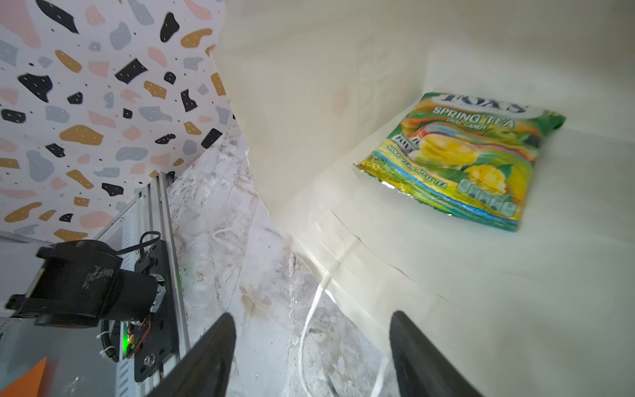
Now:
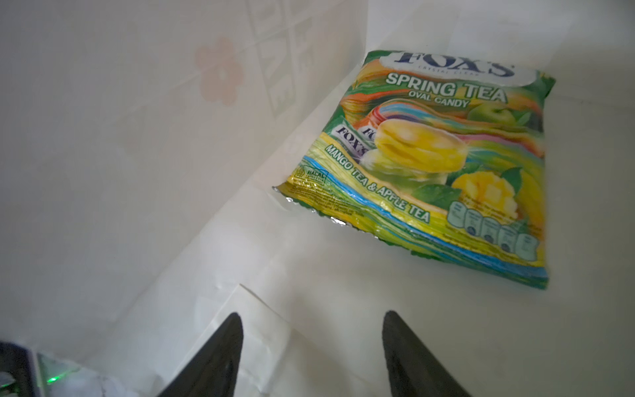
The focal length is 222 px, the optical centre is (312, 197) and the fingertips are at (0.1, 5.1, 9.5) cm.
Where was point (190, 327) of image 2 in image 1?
[305, 221]
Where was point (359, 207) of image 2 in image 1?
[404, 179]
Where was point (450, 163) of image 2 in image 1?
[466, 160]
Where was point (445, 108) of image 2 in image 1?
[470, 129]
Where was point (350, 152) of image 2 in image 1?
[402, 149]
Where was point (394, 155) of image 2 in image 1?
[430, 154]
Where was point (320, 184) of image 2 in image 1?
[381, 165]
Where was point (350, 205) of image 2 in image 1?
[398, 178]
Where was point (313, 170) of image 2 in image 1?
[378, 158]
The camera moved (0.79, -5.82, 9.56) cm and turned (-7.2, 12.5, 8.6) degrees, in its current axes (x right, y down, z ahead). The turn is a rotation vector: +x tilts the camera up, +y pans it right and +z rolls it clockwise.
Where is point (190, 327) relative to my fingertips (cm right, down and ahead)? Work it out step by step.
Match in image 1: (305, 221)
Lens distortion: small
Corrected for the turn = (305, 221) rotated by (7.2, -12.5, -8.6) degrees = (257, 198)
Shift in y = 198 - 327 = -129 px
Pixels from centre = 198 - 197 = 1 px
Depth = (focal length * move down - pixels from centre * move ahead) / shift = (222 * (-5.82) - 1 * 9.56) / (-129) = (-1292.04 - 9.56) / (-129) = -1301.6 / (-129) = 10.1 cm
Right of the camera: about -5.6 cm
Down from the camera: about 5.5 cm
Offset = (right, down, depth) - fingertips = (-5.6, 5.5, 10.1) - (0.1, 5.1, 9.5) = (-5.7, 0.4, 0.6) cm
Between the fingers? no
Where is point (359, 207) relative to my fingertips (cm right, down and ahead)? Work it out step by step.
Match in image 1: (404, 179)
Lens distortion: small
Corrected for the turn = (404, 179) rotated by (7.2, -12.5, -8.6) degrees = (347, 143)
Shift in y = 143 - 207 = -64 px
Pixels from centre = 143 - 197 = -54 px
Depth = (focal length * move down - pixels from centre * move ahead) / shift = (222 * (-5.82) - (-54) * 9.56) / (-64) = (-1292.04 - (-516.24)) / (-64) = -775.8 / (-64) = 12.1 cm
Right of the camera = (x - centre x) * depth / focal length = (359 - 312) * 12.1 / 222 = 2.6 cm
Down from the camera = (y - centre y) * depth / focal length = (207 - 197) * 12.1 / 222 = 0.5 cm
Offset = (right, down, depth) - fingertips = (2.6, 0.5, 12.1) - (0.1, 5.1, 9.5) = (2.5, -4.6, 2.6) cm
Between the fingers? no
